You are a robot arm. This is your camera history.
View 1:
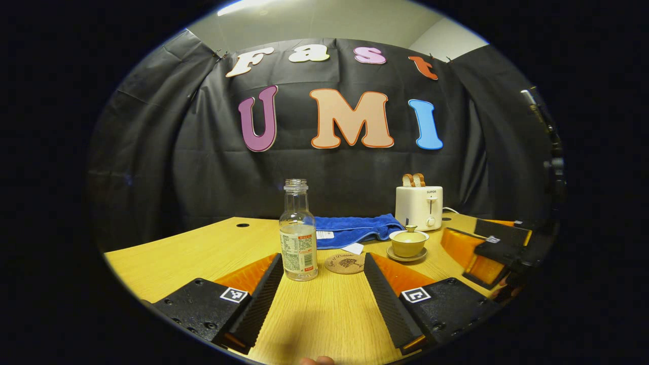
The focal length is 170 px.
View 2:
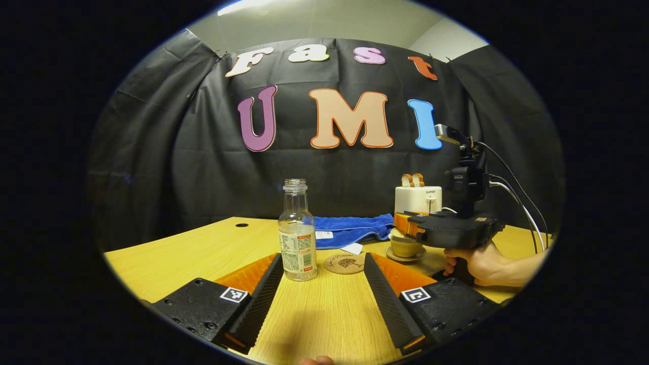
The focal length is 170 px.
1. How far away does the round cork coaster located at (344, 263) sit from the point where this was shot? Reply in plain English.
In camera coordinates, the round cork coaster located at (344, 263) has a depth of 0.313 m.
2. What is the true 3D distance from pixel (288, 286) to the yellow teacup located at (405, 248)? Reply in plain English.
The yellow teacup located at (405, 248) lies at a distance from pixel (288, 286) of about 0.239 m.
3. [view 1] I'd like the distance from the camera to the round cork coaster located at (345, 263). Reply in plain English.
The round cork coaster located at (345, 263) appears at a camera distance of 0.313 m.
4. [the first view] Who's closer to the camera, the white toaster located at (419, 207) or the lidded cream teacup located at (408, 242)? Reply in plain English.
Depth-wise, of the white toaster located at (419, 207) and the lidded cream teacup located at (408, 242), the nearer is the lidded cream teacup.
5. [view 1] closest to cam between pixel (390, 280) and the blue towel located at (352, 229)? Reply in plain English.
Out of pixel (390, 280) and the blue towel located at (352, 229), closest to the camera is pixel (390, 280).
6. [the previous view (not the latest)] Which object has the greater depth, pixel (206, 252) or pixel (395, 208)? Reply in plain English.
Looking at pixel (206, 252) and pixel (395, 208), the one further back is pixel (395, 208).
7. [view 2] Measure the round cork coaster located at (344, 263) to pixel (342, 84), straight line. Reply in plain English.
The direct distance between the round cork coaster located at (344, 263) and pixel (342, 84) works out to 0.787 m.
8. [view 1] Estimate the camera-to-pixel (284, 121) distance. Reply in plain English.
Measured from the camera, pixel (284, 121) is 0.625 m away.
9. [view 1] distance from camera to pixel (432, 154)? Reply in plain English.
Pixel (432, 154) is at a depth of 0.616 m.
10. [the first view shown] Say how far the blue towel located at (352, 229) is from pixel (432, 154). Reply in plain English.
The distance of the blue towel located at (352, 229) from pixel (432, 154) is about 0.545 m.
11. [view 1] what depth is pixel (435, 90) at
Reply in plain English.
From where the picture was taken, pixel (435, 90) is about 0.607 m away.
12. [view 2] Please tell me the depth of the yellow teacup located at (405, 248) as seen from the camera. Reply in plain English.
Measured from the camera, the yellow teacup located at (405, 248) is 0.273 m away.
